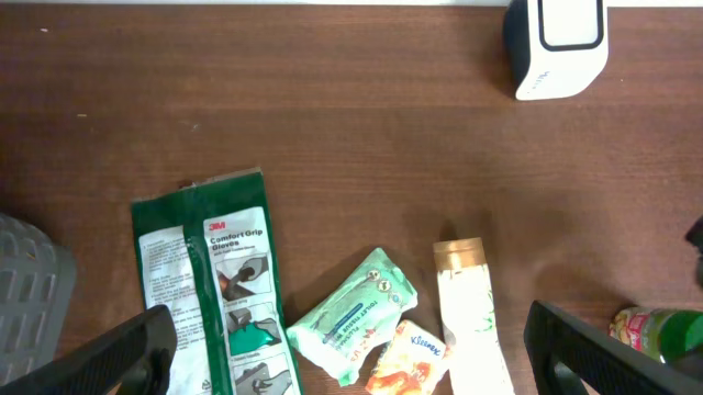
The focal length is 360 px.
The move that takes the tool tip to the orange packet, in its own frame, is 5.4 centimeters right, 20.9 centimeters down and 15.2 centimeters forward.
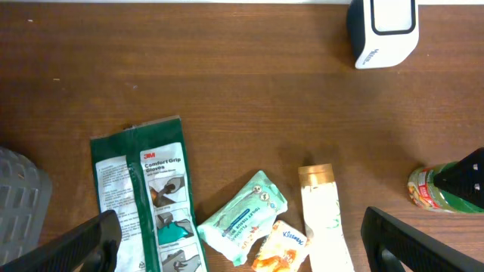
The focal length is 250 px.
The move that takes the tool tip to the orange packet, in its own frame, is 5.6 centimeters right, 20.6 centimeters down and 15.4 centimeters forward.
